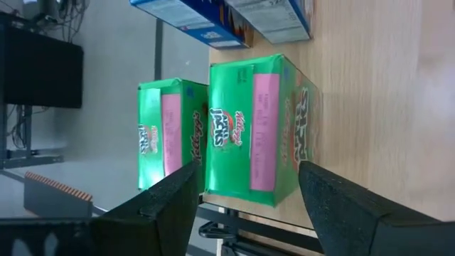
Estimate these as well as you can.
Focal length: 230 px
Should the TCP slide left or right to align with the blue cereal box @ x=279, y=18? right
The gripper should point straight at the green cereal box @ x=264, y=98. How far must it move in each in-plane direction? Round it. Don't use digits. right: one centimetre, up: three centimetres
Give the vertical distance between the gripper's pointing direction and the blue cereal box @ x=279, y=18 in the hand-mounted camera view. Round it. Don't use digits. up: eight centimetres
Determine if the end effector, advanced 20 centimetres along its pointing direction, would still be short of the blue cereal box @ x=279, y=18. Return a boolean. false
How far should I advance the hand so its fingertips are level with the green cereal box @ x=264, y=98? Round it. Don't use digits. one centimetre
